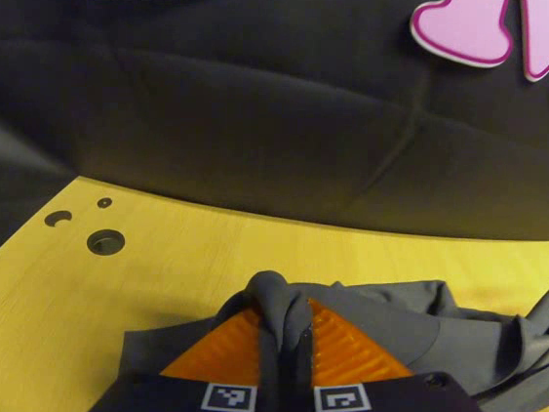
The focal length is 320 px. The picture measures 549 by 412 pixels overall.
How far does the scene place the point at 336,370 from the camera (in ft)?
0.281

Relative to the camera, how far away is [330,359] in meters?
0.093

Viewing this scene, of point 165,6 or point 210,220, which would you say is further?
point 210,220

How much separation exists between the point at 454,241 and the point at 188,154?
0.451 m

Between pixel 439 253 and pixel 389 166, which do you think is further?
pixel 439 253

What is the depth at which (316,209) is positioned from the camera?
44.0 cm

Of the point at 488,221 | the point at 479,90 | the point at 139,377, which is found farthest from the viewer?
the point at 488,221

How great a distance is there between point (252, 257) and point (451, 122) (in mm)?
308

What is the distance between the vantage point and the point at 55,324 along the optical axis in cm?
25.1

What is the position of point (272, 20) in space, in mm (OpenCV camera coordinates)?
(-4, -185, 231)

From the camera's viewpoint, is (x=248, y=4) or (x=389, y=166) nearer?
(x=248, y=4)

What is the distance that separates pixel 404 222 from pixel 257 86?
31.3 centimetres

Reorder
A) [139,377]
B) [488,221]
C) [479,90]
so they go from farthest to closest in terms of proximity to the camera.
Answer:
[488,221], [479,90], [139,377]

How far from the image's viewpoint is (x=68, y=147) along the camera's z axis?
387 mm

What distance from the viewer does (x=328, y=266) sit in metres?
0.409

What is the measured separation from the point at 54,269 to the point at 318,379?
368mm

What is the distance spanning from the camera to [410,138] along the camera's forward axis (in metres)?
0.322

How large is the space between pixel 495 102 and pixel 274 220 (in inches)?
13.86

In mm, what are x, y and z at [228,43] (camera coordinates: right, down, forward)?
(-45, -169, 250)

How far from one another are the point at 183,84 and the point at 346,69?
0.544 ft

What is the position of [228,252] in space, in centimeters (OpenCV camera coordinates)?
(-6.0, 7.0, 40.6)

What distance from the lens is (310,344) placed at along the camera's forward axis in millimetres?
104

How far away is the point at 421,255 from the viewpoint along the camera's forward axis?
1.443 ft
